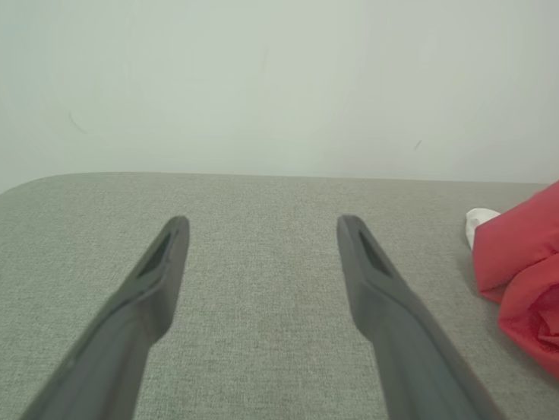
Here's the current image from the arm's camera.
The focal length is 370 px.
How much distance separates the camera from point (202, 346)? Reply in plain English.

It's about 9.1 inches away.

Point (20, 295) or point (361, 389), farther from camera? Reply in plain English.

That would be point (20, 295).

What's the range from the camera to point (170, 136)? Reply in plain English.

Roughly 24.6 inches.

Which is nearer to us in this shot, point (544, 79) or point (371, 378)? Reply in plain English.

Point (371, 378) is closer to the camera.

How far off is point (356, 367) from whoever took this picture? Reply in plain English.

8.9 inches or so.

